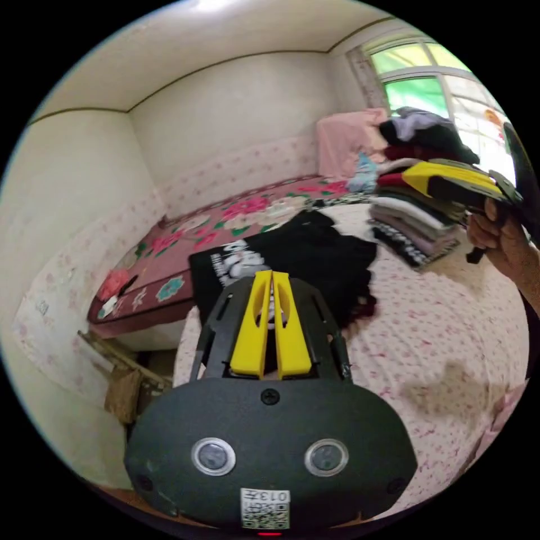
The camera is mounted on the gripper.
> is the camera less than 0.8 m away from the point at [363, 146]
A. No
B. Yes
A.
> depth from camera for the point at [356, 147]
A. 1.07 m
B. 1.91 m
A.
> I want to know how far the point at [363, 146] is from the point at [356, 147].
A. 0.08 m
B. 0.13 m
A.
